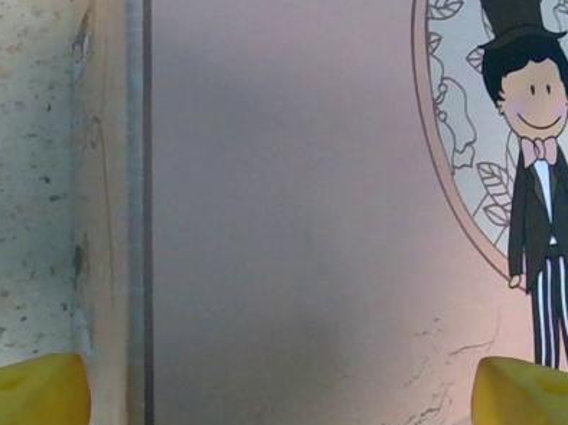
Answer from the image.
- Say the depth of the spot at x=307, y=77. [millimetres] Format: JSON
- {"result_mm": 105}
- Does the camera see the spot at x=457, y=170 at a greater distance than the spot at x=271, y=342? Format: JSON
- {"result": true}
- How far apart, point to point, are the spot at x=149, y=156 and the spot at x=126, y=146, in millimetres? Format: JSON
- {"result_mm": 4}
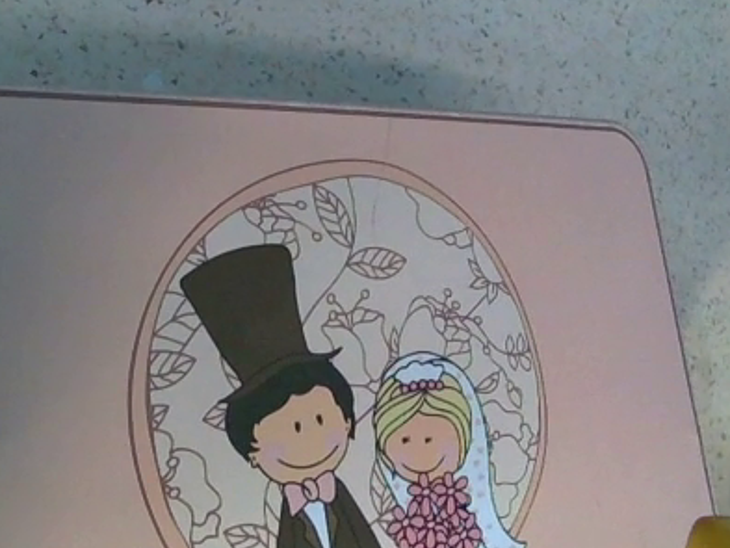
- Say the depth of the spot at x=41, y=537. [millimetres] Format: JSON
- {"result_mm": 133}
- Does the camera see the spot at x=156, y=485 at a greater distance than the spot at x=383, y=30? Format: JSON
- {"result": false}
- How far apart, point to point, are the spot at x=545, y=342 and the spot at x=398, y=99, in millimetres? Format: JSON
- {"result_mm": 142}
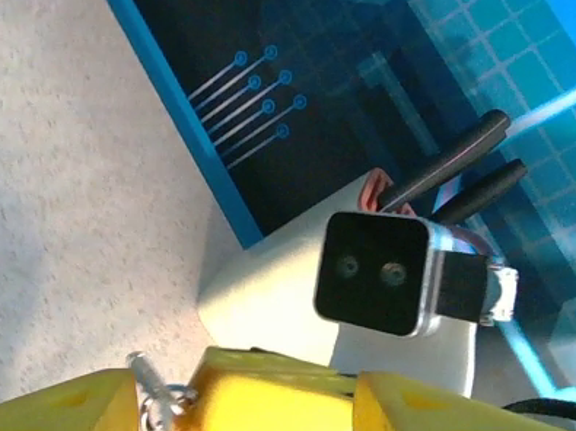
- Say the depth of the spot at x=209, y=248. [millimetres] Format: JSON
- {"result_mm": 630}
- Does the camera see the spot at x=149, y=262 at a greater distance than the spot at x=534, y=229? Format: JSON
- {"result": false}
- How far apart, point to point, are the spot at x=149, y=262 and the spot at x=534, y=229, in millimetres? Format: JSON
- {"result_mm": 404}
